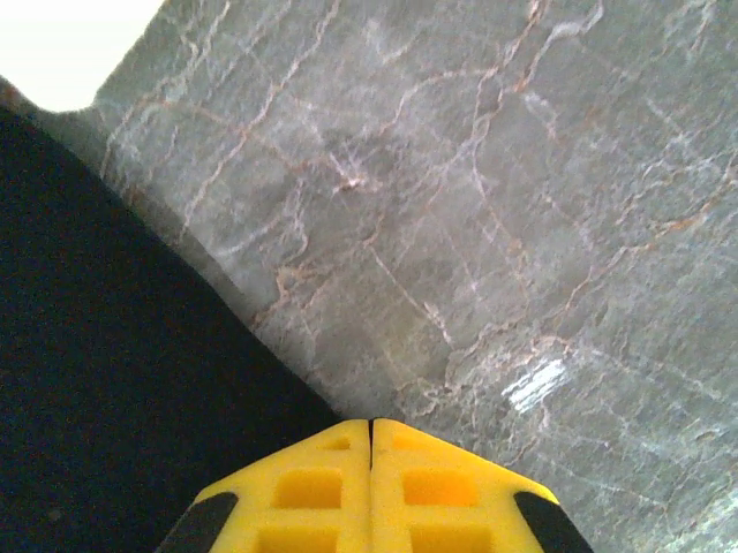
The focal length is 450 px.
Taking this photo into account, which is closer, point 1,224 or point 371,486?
point 371,486

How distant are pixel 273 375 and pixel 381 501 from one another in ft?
0.185

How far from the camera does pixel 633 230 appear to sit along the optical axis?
0.362 ft

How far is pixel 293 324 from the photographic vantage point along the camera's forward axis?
0.110 metres

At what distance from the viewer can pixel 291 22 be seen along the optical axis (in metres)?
0.097

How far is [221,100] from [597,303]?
0.102 metres

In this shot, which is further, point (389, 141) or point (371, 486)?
point (389, 141)

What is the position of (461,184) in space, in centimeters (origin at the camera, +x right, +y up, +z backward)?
(2.1, 2.1, -10.6)

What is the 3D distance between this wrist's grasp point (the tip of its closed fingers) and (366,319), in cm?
3.0

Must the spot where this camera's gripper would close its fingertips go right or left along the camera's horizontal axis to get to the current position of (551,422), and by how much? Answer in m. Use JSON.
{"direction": "right", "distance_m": 0.047}

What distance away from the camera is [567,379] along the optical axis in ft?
0.385

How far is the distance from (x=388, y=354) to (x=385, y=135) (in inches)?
2.08

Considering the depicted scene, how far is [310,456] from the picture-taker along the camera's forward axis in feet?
0.242

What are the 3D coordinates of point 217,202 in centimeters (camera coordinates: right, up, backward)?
(-3.6, 1.6, -10.3)

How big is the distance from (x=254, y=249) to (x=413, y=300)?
4.0 centimetres

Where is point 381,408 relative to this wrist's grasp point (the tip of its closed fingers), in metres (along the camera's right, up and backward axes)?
(0.002, 0.000, -0.023)

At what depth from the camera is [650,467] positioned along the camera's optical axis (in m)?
0.124

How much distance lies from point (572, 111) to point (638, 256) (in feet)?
0.130

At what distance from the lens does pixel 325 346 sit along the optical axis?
0.112m

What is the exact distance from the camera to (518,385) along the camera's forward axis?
0.117 m

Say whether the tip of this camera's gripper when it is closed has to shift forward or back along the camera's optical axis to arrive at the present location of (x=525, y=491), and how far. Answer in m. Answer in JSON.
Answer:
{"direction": "back", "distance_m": 0.030}

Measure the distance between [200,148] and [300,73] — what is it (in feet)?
0.092

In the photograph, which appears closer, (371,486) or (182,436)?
(371,486)

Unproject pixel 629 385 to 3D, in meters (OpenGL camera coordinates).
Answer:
(0.068, -0.030, -0.119)

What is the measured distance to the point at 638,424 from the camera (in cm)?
12.1
